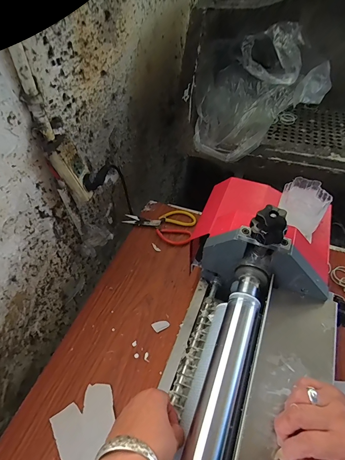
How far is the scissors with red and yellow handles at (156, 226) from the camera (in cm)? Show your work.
Endpoints: (125, 214), (187, 243)
Actual size: about 18.9 cm
Size in the image = sqrt((187 - 125)^2 + (243 - 214)^2) = 68 px
Focal length: about 280 px
Depth = focal length * actual size / size in the image = 280 * 18.9 / 68 = 77.8 cm
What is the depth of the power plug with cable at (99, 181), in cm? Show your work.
Endpoints: (82, 184), (133, 211)
Actual size: about 14.1 cm
Size in the image = sqrt((133 - 82)^2 + (211 - 184)^2) = 58 px
Depth = focal length * actual size / size in the image = 280 * 14.1 / 58 = 68.1 cm
